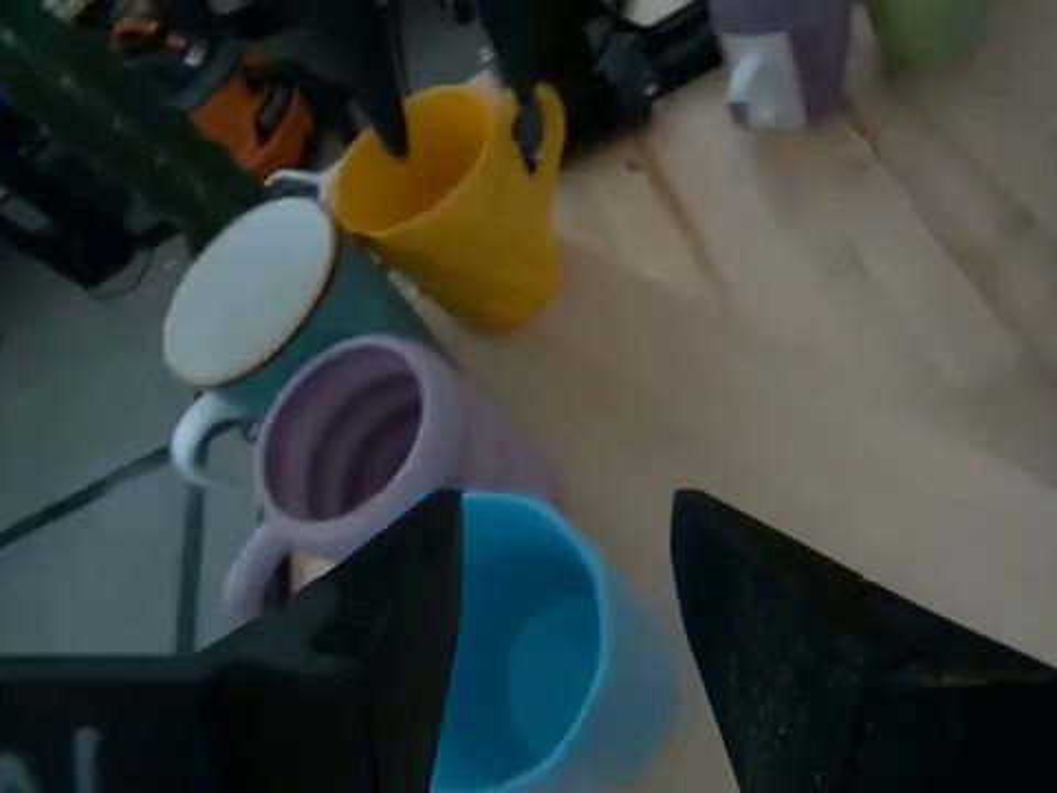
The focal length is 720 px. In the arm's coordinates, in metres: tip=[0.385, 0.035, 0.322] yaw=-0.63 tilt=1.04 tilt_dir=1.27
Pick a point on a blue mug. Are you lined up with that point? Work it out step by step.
Blue mug: pixel (562, 692)
Where the gripper would land, going straight down: (859, 774)
Error right in the picture ≈ -0.081 m
Error up in the picture ≈ 0.016 m
Picture right, in the arm's axes = (cos(yaw), sin(yaw)) = (cos(-0.63), sin(-0.63)) = (0.808, -0.589)
Picture up, in the arm's axes = (-sin(yaw), cos(yaw)) = (0.589, 0.808)
Move = error right · picture right + error up · picture up = -0.081 · (0.808, -0.589) + 0.016 · (0.589, 0.808) = (-0.056, 0.061) m
Goal = tip + move = (0.385, 0.035) + (-0.056, 0.061) = (0.329, 0.096) m
Length of the move = √((-0.056)² + 0.061²) = 0.083 m
Lined up (within 0.02 m)? 0.083 ≥ 0.02, so no
